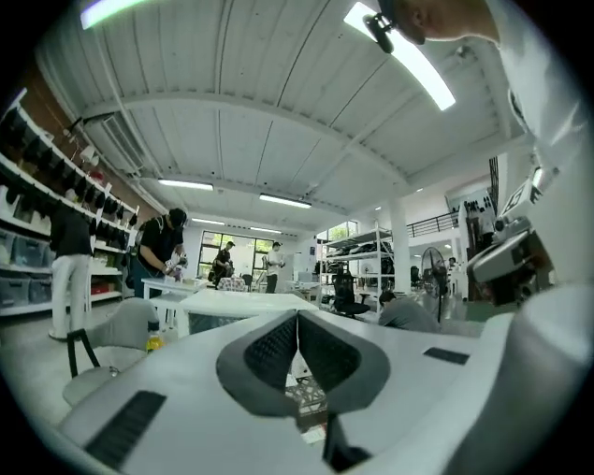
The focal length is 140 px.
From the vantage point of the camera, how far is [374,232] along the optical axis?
2.647 metres

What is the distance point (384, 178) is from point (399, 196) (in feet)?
1.847

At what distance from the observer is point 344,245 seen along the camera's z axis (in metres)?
4.045

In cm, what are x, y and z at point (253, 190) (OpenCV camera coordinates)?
(-108.3, -117.2, 330.5)

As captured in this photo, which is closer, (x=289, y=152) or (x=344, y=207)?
(x=289, y=152)

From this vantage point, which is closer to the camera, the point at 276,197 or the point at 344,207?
the point at 276,197

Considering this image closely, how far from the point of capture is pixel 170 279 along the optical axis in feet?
4.441

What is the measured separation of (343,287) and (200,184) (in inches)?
142.75

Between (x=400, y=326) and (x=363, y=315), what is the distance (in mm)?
1731

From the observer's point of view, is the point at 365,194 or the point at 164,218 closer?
the point at 164,218

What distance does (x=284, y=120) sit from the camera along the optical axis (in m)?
1.485

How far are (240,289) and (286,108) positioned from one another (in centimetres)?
398.9

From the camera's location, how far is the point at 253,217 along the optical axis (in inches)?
205.59

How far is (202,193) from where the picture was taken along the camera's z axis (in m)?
3.569

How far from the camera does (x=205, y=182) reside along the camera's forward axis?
8.312 feet

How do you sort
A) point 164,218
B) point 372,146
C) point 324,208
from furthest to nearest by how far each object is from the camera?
point 324,208 > point 372,146 > point 164,218

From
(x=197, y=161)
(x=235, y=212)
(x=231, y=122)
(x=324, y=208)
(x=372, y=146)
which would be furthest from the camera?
(x=235, y=212)

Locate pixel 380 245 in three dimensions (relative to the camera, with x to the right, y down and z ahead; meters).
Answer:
(1.598, 0.150, 2.483)

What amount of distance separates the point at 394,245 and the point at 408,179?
1.471m

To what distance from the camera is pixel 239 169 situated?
106.72 inches

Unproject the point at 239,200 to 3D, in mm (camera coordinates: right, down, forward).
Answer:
(-1745, -1139, 4075)

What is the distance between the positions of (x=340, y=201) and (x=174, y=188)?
4755 millimetres

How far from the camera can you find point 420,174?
221.8 cm
